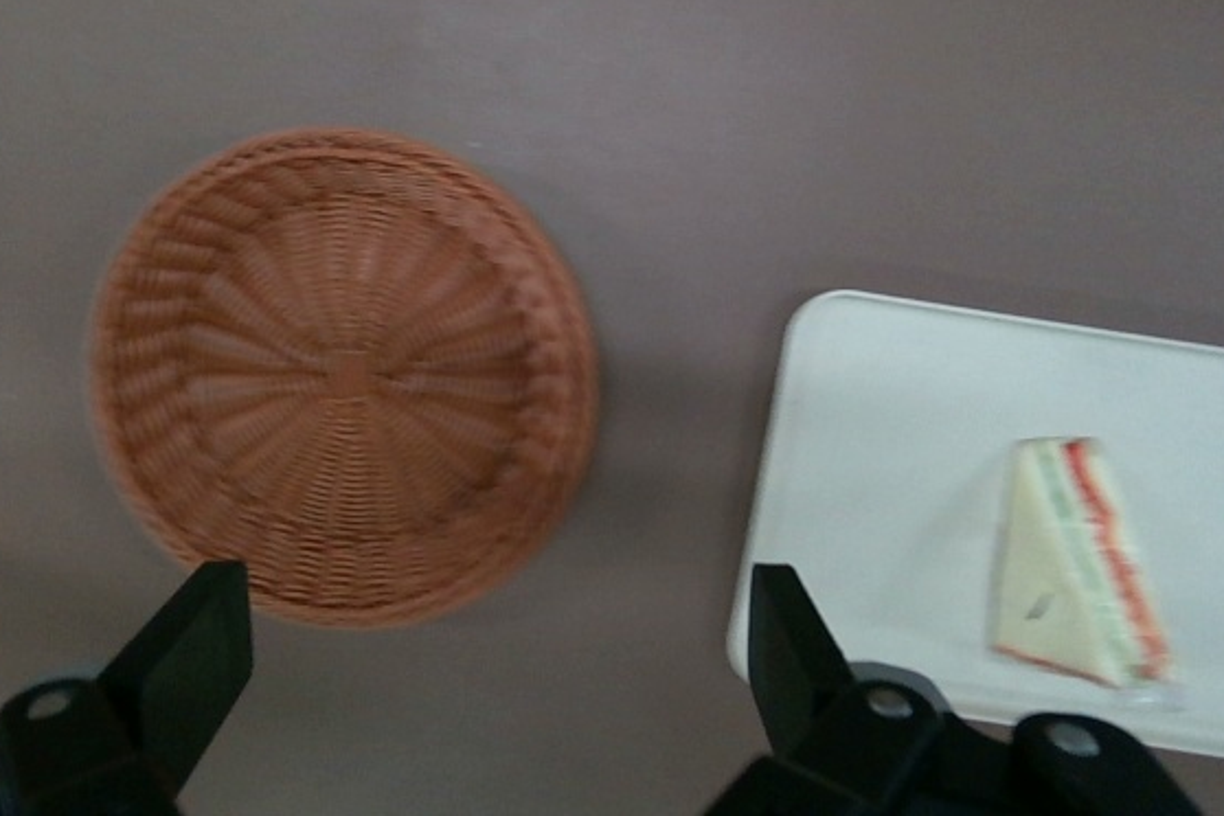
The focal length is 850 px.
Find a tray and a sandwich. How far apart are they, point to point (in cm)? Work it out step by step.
Tray: pixel (893, 463), depth ≈ 53.6 cm
Sandwich: pixel (1082, 567), depth ≈ 52.8 cm
Offset in the image plane ≈ 13.2 cm
Depth offset = 53.6 - 52.8 = 0.8 cm
Distance = sqrt(offset in the image plane^2 + depth offset^2) = sqrt(13.2^2 + 0.8^2) = 13.2 cm
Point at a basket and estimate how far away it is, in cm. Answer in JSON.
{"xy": [338, 380], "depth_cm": 52.3}
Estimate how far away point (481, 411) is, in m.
0.53
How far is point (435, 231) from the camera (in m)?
0.51
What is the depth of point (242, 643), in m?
0.14
